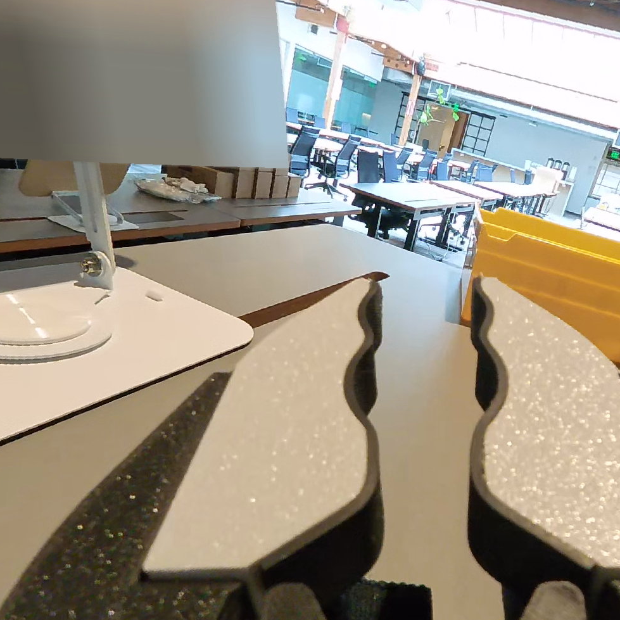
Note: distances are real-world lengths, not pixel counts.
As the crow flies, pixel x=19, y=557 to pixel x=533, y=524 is 19cm.
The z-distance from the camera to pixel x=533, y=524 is 6cm.
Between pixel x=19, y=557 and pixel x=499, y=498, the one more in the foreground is pixel x=499, y=498.
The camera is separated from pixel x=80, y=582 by 7cm.
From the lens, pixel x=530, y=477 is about 7cm away.
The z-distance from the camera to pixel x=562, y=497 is 6cm.
